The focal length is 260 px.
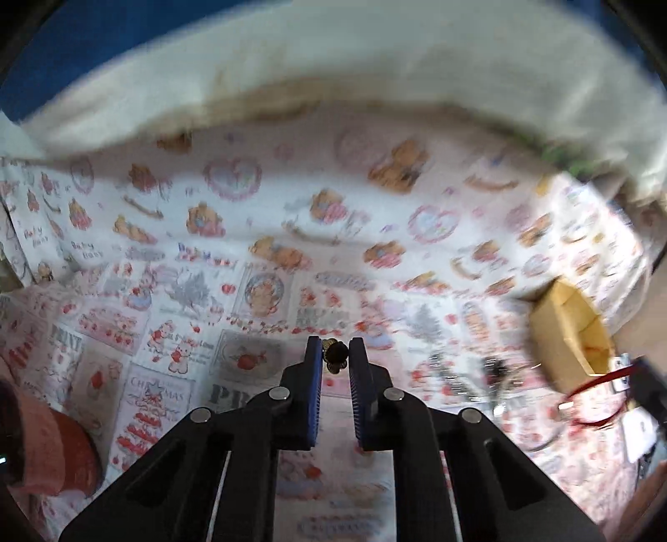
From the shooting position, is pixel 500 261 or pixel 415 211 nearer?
pixel 415 211

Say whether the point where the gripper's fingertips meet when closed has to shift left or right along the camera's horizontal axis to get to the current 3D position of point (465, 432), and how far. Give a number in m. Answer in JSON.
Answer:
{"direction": "right", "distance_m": 0.039}

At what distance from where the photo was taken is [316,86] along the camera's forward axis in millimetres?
57

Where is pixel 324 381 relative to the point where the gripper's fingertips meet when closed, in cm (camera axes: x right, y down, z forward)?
(-0.4, 2.5, 0.9)

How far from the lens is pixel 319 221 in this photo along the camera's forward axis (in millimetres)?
162

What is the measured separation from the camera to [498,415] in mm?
140

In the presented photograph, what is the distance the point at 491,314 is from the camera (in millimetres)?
202

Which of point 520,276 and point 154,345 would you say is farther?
point 520,276

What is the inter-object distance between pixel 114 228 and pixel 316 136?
0.18m

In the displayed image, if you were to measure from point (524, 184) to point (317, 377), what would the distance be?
171 mm

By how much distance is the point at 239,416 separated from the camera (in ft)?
0.23

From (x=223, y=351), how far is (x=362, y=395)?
0.10 meters

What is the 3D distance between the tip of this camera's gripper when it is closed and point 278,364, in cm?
3.7

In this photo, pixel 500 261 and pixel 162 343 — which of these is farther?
pixel 500 261

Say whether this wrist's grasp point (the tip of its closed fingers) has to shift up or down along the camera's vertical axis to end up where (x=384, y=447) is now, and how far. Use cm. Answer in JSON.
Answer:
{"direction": "down", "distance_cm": 2.0}

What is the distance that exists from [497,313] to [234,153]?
249mm

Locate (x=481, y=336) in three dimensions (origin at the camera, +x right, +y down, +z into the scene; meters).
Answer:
(0.127, 0.049, 0.186)

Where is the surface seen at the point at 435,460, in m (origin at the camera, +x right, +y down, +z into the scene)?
(0.027, 0.047, 0.050)

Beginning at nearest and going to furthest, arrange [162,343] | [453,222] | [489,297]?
[162,343] < [453,222] < [489,297]

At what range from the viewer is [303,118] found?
0.11 metres

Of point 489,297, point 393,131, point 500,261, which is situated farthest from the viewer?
point 489,297

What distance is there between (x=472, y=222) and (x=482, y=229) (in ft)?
0.04

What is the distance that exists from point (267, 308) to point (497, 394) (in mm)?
185

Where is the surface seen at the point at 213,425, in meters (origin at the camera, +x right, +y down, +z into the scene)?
(-0.037, 0.046, 0.064)

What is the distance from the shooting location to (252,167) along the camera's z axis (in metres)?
0.13

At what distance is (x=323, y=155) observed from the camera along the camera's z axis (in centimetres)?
12.6

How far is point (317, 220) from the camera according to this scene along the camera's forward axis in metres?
0.16
